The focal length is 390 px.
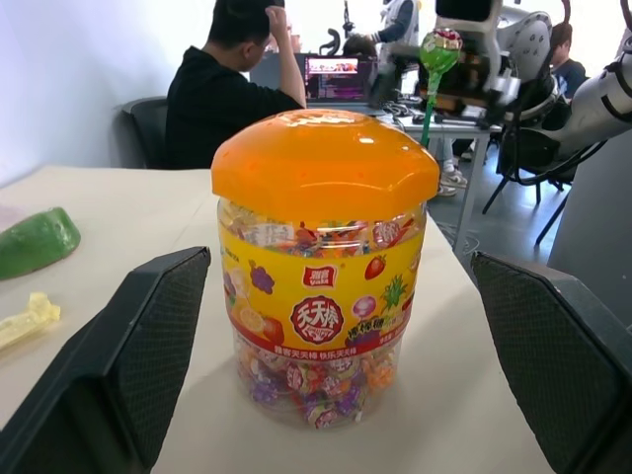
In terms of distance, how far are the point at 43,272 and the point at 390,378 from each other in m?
0.431

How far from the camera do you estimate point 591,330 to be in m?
0.062

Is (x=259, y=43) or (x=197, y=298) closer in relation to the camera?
(x=197, y=298)

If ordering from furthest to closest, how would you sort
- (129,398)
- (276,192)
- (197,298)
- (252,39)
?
(252,39), (276,192), (197,298), (129,398)

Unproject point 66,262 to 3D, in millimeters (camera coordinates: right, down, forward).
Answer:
(-317, 32, 490)

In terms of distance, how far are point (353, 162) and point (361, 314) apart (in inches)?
3.25

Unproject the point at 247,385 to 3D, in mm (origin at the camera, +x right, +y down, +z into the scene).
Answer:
(-48, 103, 271)

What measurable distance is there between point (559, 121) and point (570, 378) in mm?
407

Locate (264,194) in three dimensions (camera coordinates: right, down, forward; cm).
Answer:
(-2.5, -2.1, 19.1)

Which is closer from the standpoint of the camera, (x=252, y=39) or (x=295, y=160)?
(x=295, y=160)

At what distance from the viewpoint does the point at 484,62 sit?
0.300 metres

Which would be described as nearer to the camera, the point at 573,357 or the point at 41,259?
the point at 573,357

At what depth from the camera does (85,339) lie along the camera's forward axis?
0.062 metres

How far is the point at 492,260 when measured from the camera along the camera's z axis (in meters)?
0.095

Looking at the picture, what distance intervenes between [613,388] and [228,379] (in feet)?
0.934

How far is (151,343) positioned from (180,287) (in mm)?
16

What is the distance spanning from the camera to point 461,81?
30.4cm

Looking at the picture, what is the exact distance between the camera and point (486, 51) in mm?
299

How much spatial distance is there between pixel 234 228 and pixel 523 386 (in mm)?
160

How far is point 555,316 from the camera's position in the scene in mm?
69

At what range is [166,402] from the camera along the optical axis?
7.2 centimetres

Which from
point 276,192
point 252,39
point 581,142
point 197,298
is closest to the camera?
point 197,298

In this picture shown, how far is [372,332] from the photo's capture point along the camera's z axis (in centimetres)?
22.4
